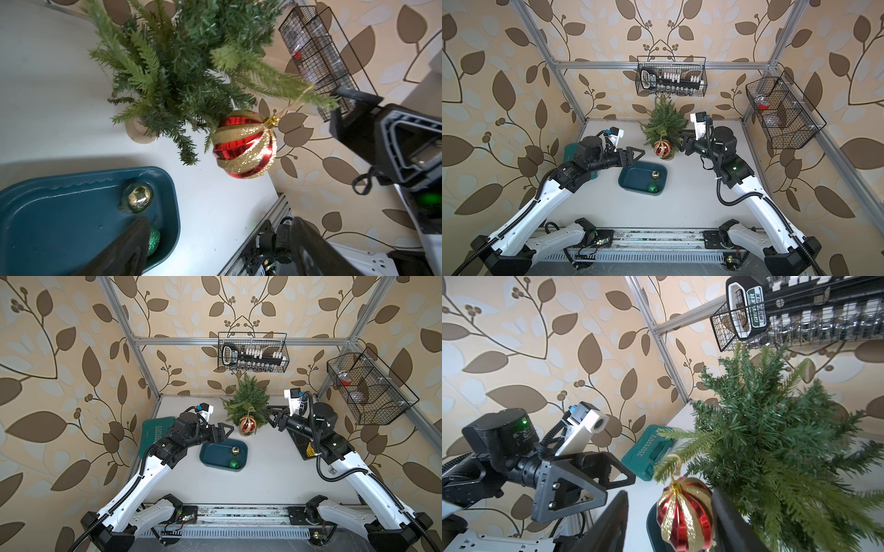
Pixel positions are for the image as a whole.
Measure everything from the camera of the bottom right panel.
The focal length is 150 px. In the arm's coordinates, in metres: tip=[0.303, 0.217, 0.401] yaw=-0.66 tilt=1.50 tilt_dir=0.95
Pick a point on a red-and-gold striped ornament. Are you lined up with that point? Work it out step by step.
Red-and-gold striped ornament: pixel (685, 512)
Going straight down, the gripper lands at: (704, 549)
Error right in the picture ≈ -0.006 m
Error up in the picture ≈ 0.019 m
Picture right, in the arm's axes = (cos(yaw), sin(yaw)) = (cos(-0.66), sin(-0.66)) = (0.790, -0.613)
Picture up, in the arm's axes = (-sin(yaw), cos(yaw)) = (0.613, 0.790)
Move = error right · picture right + error up · picture up = -0.006 · (0.790, -0.613) + 0.019 · (0.613, 0.790) = (0.007, 0.019) m
New position = tip + move = (0.303, 0.217) + (0.007, 0.019) = (0.310, 0.236) m
Length of the move = √(0.007² + 0.019²) = 0.02025 m
Lined up (within 0.02 m)? 0.02025 ≥ 0.02, so no
